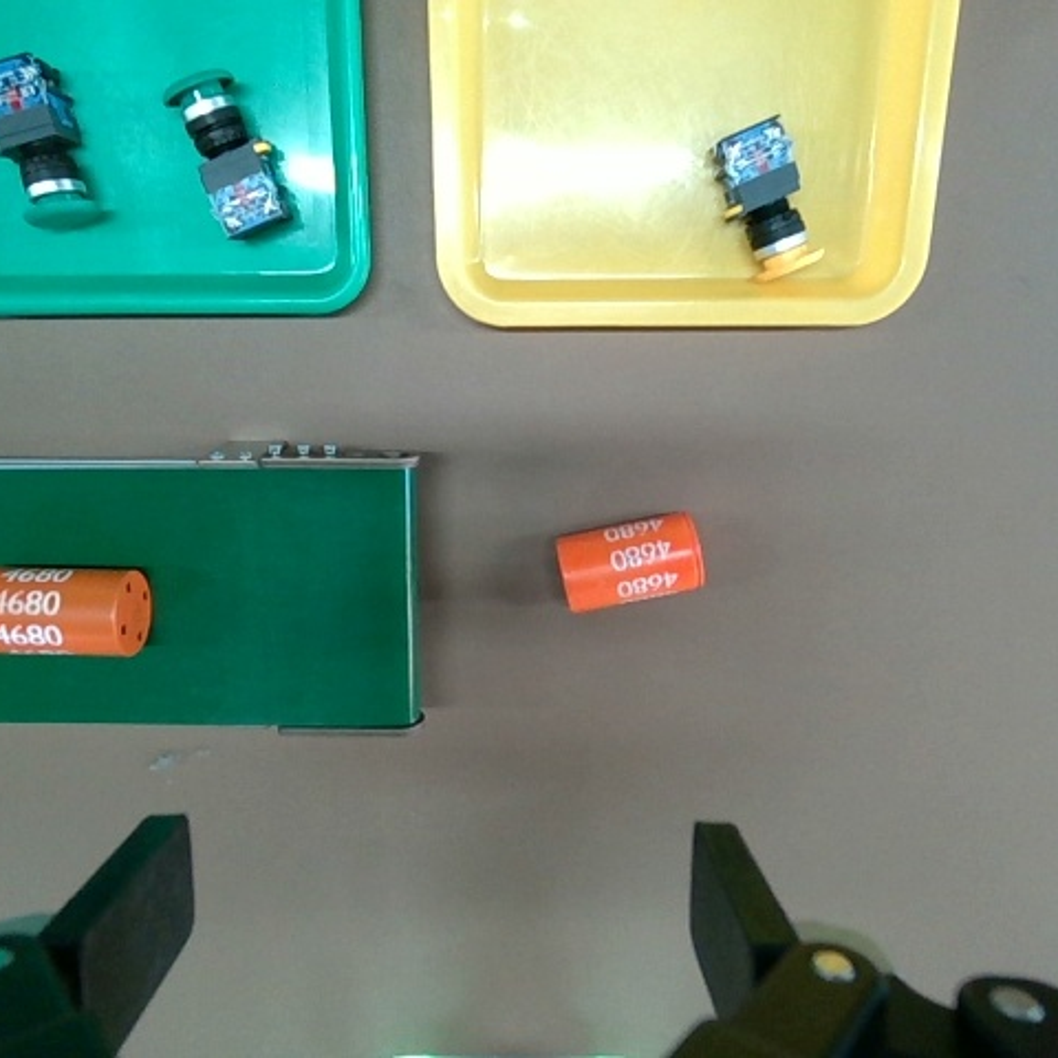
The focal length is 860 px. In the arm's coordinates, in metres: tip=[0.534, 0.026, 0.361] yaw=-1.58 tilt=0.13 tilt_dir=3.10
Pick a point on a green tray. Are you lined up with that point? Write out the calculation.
Green tray: at (128, 292)
Spot straight below the gripper: (484, 483)
Offset right in the image ≈ -0.195 m
Offset up in the image ≈ 0.115 m
Image right, in the arm's axes = (cos(yaw), sin(yaw)) = (cos(-1.58), sin(-1.58)) = (-0.009, -1.000)
Image up, in the arm's axes = (-sin(yaw), cos(yaw)) = (1.000, -0.009)
Move = offset right × image right + offset up × image up = -0.195 × (-0.009, -1.000) + 0.115 × (1.000, -0.009) = (0.117, 0.194) m
Goal = tip + move = (0.534, 0.026) + (0.117, 0.194) = (0.651, 0.220) m
Distance to move = √(0.117² + 0.194²) = 0.227 m
Lined up (within 0.02 m)? 0.227 ≥ 0.02, so no
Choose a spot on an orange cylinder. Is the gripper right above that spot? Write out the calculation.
Orange cylinder: at (54, 609)
Spot straight below the gripper: (484, 483)
Offset right in the image ≈ -0.224 m
Offset up in the image ≈ -0.046 m
Image right, in the arm's axes = (cos(yaw), sin(yaw)) = (cos(-1.58), sin(-1.58)) = (-0.009, -1.000)
Image up, in the arm's axes = (-sin(yaw), cos(yaw)) = (1.000, -0.009)
Move = offset right × image right + offset up × image up = -0.224 × (-0.009, -1.000) + (-0.046) × (1.000, -0.009) = (-0.044, 0.224) m
Goal = tip + move = (0.534, 0.026) + (-0.044, 0.224) = (0.490, 0.250) m
Distance to move = √((-0.044)² + 0.224²) = 0.228 m
Lined up (within 0.02 m)? 0.228 ≥ 0.02, so no
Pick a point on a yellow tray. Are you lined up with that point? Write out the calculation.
Yellow tray: at (633, 298)
Spot straight below the gripper: (484, 483)
Offset right in the image ≈ 0.084 m
Offset up in the image ≈ 0.108 m
Image right, in the arm's axes = (cos(yaw), sin(yaw)) = (cos(-1.58), sin(-1.58)) = (-0.009, -1.000)
Image up, in the arm's axes = (-sin(yaw), cos(yaw)) = (1.000, -0.009)
Move = offset right × image right + offset up × image up = 0.084 × (-0.009, -1.000) + 0.108 × (1.000, -0.009) = (0.107, -0.085) m
Goal = tip + move = (0.534, 0.026) + (0.107, -0.085) = (0.641, -0.059) m
Distance to move = √(0.107² + (-0.085)²) = 0.137 m
Lined up (within 0.02 m)? 0.137 ≥ 0.02, so no
